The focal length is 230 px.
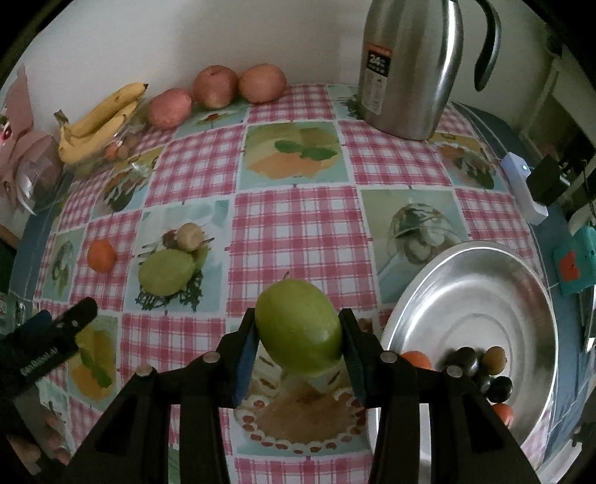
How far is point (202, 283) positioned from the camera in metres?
0.187

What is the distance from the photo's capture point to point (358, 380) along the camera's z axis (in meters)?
0.071

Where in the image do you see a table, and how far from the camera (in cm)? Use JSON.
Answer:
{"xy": [294, 227], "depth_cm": 20.3}

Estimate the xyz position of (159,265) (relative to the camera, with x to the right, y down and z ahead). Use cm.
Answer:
(-11.1, 0.8, 16.1)

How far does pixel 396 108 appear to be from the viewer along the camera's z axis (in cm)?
21.6

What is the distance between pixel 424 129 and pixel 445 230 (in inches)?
5.82

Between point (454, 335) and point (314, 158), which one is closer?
point (454, 335)

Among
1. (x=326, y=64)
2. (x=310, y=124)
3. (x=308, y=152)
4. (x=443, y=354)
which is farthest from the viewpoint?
(x=326, y=64)

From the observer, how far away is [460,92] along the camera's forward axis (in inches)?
11.05

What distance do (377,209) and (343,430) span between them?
195mm

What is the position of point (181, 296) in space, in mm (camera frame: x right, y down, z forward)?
(-104, 36, 184)

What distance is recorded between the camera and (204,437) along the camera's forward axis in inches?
1.60

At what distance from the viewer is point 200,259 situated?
0.643 ft

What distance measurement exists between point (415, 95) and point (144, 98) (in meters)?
0.437

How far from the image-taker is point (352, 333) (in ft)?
0.300

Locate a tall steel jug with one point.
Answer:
(410, 63)

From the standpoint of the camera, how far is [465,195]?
20.9 cm

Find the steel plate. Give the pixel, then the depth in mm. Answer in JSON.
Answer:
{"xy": [484, 283], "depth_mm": 165}

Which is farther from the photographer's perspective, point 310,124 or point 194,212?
point 310,124

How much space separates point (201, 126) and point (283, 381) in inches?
13.45
